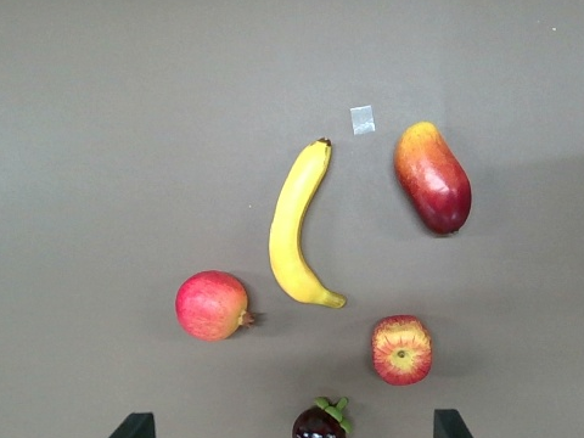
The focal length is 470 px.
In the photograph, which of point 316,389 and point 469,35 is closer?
point 469,35

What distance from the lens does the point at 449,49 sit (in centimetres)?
51.7

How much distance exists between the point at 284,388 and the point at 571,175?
0.411 meters

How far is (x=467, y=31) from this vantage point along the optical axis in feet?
1.684

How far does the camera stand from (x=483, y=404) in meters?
0.524

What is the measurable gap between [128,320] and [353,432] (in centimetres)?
30.5

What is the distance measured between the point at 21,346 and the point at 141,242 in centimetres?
20.9

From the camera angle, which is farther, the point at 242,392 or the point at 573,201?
the point at 242,392

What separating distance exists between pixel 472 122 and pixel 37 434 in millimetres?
658

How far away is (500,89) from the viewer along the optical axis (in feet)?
1.675

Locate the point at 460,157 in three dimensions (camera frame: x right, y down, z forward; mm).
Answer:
(189, -69, 520)

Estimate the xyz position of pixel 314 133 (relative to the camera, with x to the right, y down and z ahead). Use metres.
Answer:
(0.026, -0.097, 0.543)

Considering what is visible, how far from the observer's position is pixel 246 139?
55.5cm

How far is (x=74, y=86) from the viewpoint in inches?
22.90

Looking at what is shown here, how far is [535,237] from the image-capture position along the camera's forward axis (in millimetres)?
510

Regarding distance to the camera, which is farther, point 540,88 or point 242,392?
point 242,392

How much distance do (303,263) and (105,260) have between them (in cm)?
24.5

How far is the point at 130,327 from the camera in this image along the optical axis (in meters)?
0.584

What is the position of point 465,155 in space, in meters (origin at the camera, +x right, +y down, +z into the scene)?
(0.195, -0.072, 0.519)

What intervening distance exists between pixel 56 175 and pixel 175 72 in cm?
19.1

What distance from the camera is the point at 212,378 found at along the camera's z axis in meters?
0.572
